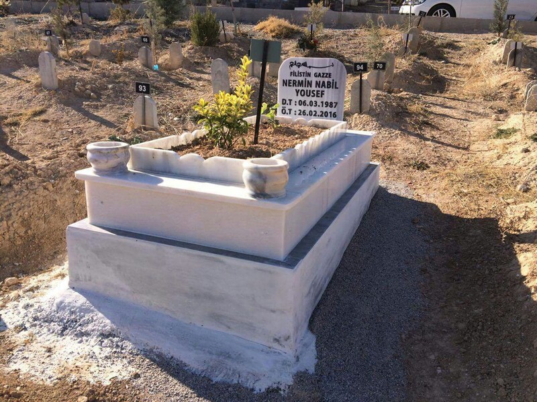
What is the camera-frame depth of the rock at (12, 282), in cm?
462.1
